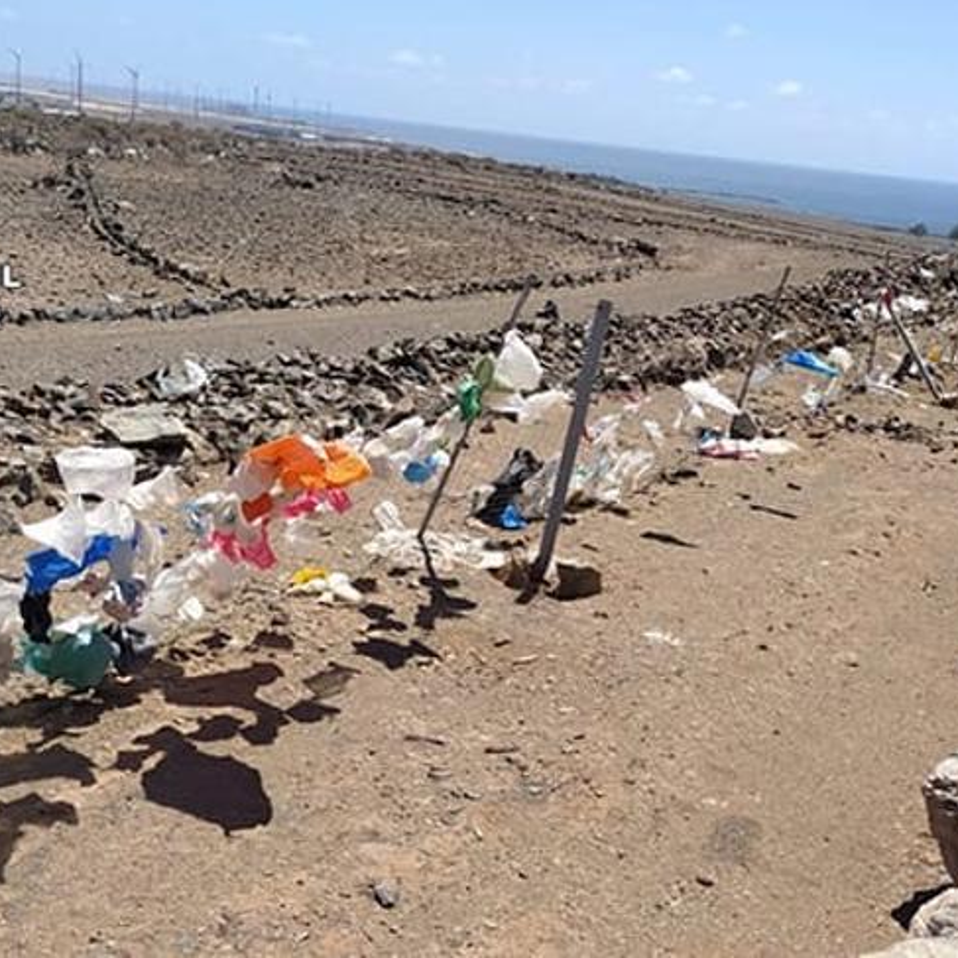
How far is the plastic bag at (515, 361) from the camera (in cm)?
743.8
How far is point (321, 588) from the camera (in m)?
6.949
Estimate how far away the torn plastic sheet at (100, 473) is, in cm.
514.1
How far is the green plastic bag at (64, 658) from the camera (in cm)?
520.3
